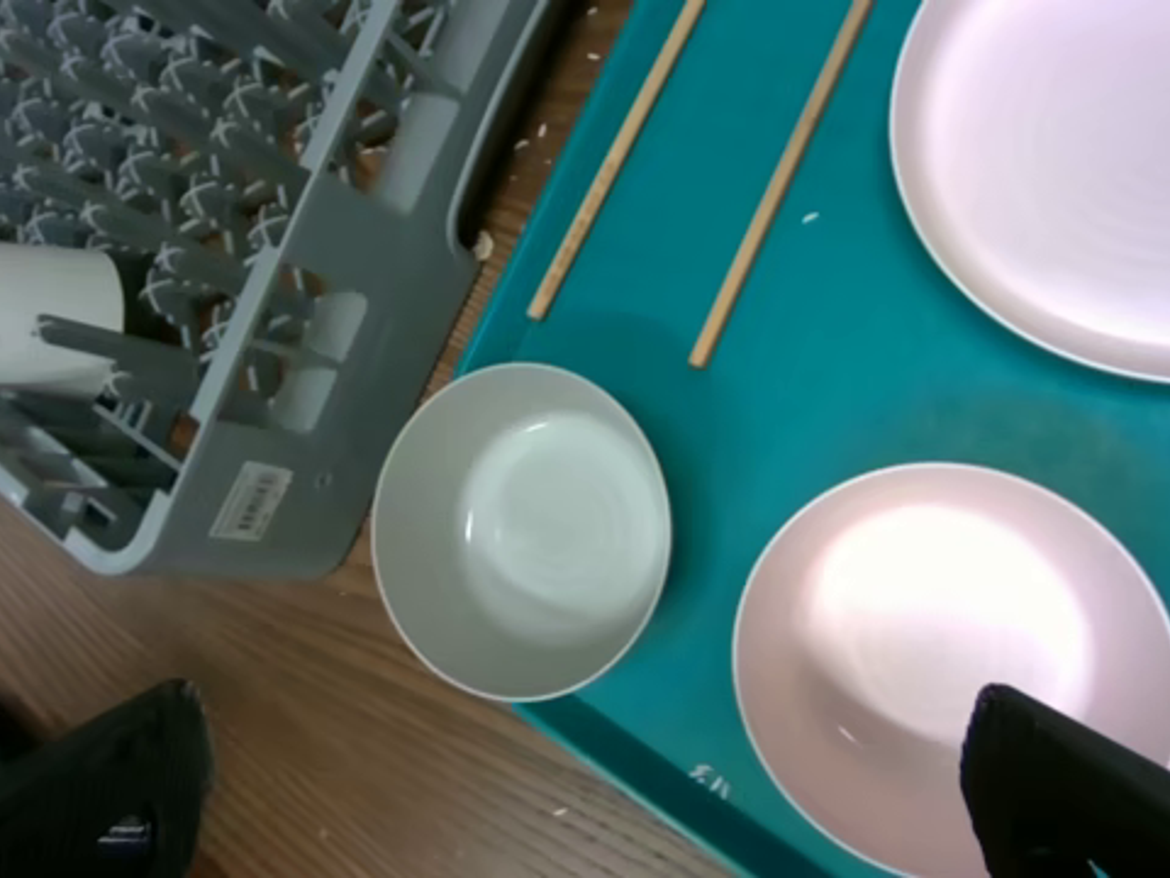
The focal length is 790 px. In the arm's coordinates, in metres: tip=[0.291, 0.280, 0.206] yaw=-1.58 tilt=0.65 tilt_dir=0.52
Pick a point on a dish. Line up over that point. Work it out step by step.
Dish: pixel (522, 508)
Where the gripper would land: (776, 603)
Gap right in the picture ≈ -0.107 m
Gap up in the picture ≈ 0.032 m
Picture right, in the arm's axes = (cos(yaw), sin(yaw)) = (cos(-1.58), sin(-1.58)) = (-0.009, -1.000)
Picture up, in the arm's axes = (-sin(yaw), cos(yaw)) = (1.000, -0.009)
Move = gap right × picture right + gap up × picture up = -0.107 × (-0.009, -1.000) + 0.032 × (1.000, -0.009) = (0.033, 0.107) m
Goal = tip + move = (0.291, 0.280) + (0.033, 0.107) = (0.324, 0.387) m
Length of the move = √(0.033² + 0.107²) = 0.112 m
Lined up before moving (within 0.02 m)? 0.112 ≥ 0.02, so no
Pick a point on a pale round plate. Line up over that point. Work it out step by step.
Pale round plate: pixel (939, 586)
Where the gripper would land: (776, 603)
Gap right in the picture ≈ 0.050 m
Gap up in the picture ≈ 0.005 m
Picture right, in the arm's axes = (cos(yaw), sin(yaw)) = (cos(-1.58), sin(-1.58)) = (-0.009, -1.000)
Picture up, in the arm's axes = (-sin(yaw), cos(yaw)) = (1.000, -0.009)
Move = gap right × picture right + gap up × picture up = 0.050 × (-0.009, -1.000) + 0.005 × (1.000, -0.009) = (0.005, -0.050) m
Goal = tip + move = (0.291, 0.280) + (0.005, -0.050) = (0.296, 0.230) m
Length of the move = √(0.005² + (-0.050)²) = 0.050 m
Lined up before moving (within 0.02 m)? 0.050 ≥ 0.02, so no
